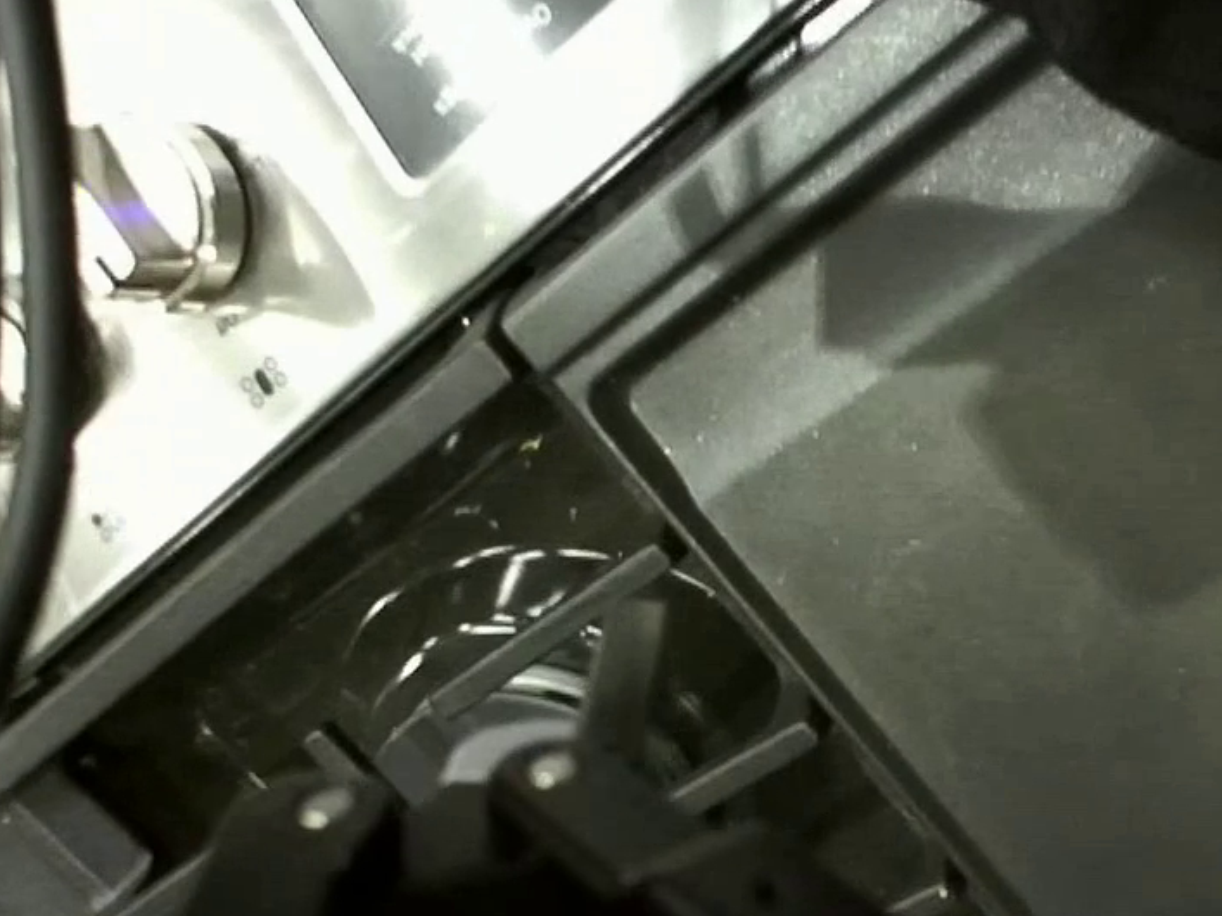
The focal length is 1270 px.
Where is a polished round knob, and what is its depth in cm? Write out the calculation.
Pixel: (156, 173)
Edge pixels: (155, 128), (171, 304)
Size in the image = √((171 - 155)² + (304 - 128)²) = 177 px
True size ≈ 4.3 cm
Distance = focal length × true size / size in the image = 1270 × 4.3 / 177 = 30.9 cm
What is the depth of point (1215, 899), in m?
0.327
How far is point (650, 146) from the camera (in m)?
0.290
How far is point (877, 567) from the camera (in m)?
0.310
